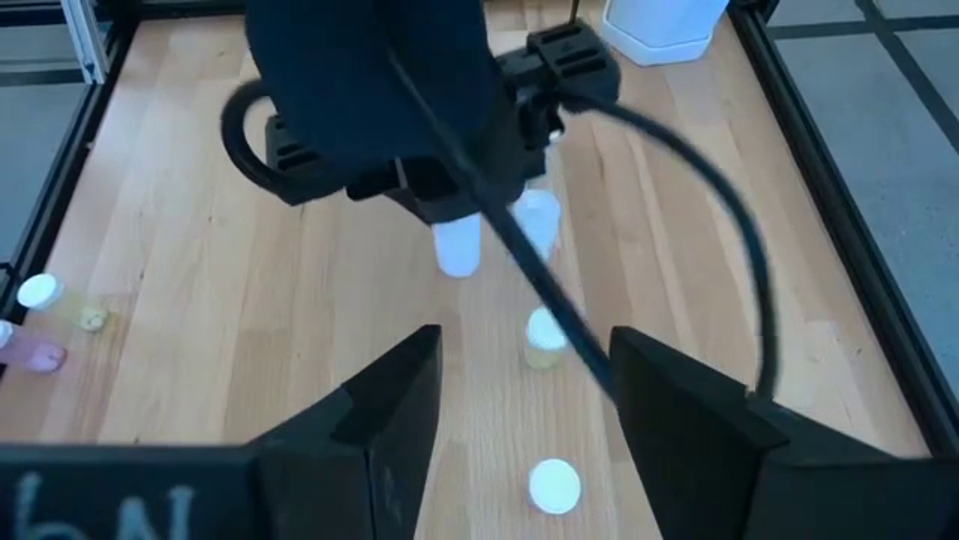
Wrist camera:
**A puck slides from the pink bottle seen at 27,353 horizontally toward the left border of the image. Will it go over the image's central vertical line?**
No.

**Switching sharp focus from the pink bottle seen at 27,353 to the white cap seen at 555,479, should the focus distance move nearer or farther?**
Nearer.

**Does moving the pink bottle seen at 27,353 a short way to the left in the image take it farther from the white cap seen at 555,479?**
Yes.

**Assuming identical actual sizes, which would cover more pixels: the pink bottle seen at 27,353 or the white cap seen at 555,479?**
The white cap.

